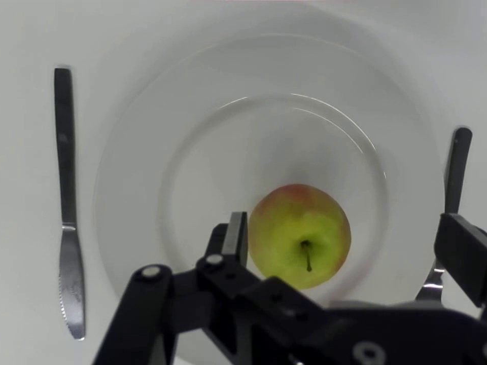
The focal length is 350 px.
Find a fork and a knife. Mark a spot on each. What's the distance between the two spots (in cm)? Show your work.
Fork: pixel (455, 170), depth ≈ 29.4 cm
Knife: pixel (68, 197), depth ≈ 25.4 cm
Gap across the image ≈ 30.5 cm
Depth gap = 29.4 − 25.4 = 4.0 cm
Straight-line distance = √(gap across the image² + depth gap²) = √(30.5² + 4.0²) = 30.8 cm
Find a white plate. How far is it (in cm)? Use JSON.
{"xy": [267, 56], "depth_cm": 25.7}
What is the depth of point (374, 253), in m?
0.286
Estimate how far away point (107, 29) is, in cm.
24.5
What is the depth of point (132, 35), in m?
0.247
